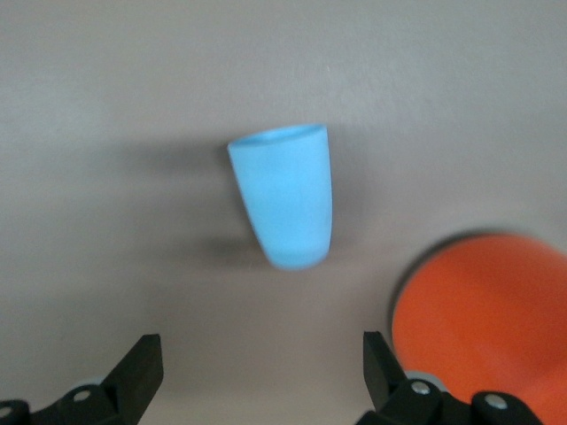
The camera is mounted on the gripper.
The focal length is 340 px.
depth of point (249, 269)
Report lengths in cm. Roughly 33.1 cm.
Is it the case that point (67, 279) lies farther from the camera than point (283, 93)? yes
Tell which is farther away: point (58, 50) or point (527, 349). Point (58, 50), by depth.
What depth does the camera see point (384, 254) at in cm? Around 32.3 cm.
Based on this photo, what's the distance between point (58, 50) and point (531, 220) in cm? It's about 43.9 cm.
What is the distance between the camera and point (531, 220) in cm? Roughly 31.1 cm.
